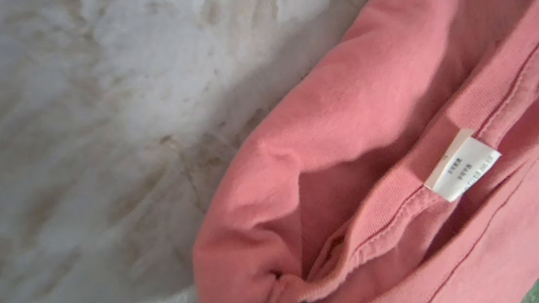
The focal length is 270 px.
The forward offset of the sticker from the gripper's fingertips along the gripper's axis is 3.2 cm.
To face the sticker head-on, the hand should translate 7.6 cm to the right and 3.4 cm up.
